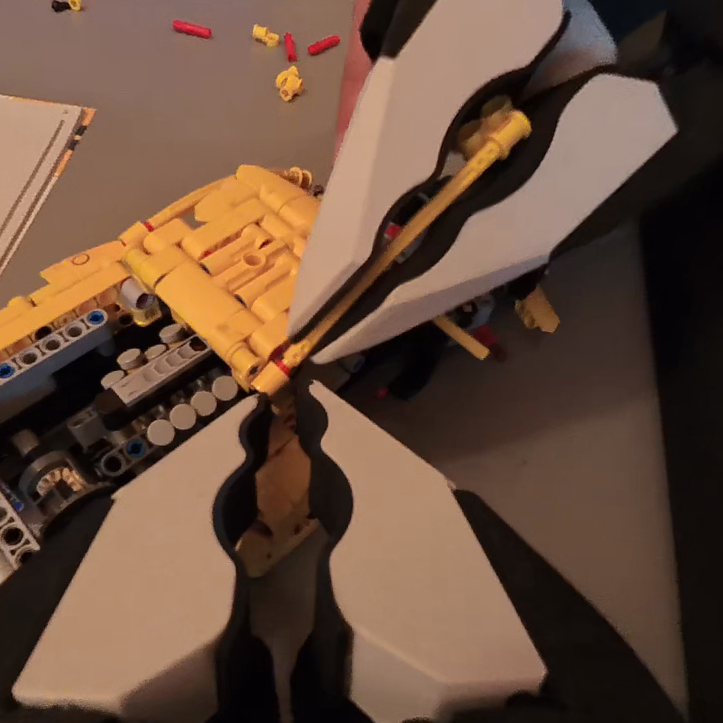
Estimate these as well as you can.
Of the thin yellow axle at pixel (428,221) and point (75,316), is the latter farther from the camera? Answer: yes
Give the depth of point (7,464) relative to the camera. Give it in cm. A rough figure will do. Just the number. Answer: 16
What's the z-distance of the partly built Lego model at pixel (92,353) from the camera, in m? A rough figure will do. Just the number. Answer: 0.17
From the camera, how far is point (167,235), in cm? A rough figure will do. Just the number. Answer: 16
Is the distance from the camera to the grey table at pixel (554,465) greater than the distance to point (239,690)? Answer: yes
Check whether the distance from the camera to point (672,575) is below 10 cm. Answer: no
